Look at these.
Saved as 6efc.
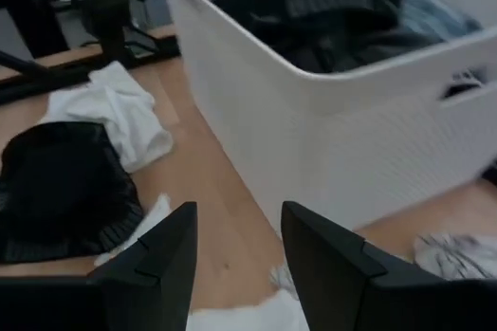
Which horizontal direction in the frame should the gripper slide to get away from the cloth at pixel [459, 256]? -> left
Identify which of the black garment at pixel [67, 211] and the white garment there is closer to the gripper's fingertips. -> the white garment there
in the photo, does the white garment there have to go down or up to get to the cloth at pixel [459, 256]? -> up
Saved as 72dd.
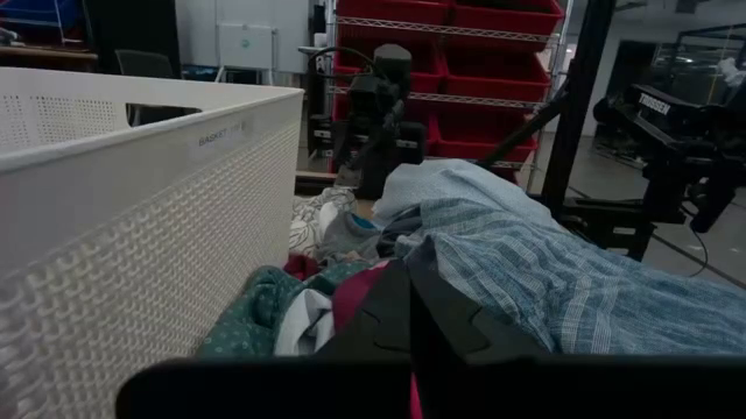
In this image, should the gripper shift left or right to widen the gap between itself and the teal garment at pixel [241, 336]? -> right
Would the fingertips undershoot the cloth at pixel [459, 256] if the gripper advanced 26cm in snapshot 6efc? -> no
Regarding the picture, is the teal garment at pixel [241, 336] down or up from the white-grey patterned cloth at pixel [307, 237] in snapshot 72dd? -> down
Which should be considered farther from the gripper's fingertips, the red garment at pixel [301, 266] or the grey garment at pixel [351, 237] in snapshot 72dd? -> the grey garment
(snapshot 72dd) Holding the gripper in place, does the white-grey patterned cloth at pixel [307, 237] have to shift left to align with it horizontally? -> no
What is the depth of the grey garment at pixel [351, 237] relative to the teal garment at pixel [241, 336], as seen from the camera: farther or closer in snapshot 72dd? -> farther
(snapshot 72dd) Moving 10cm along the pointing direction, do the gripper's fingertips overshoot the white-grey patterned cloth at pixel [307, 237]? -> no
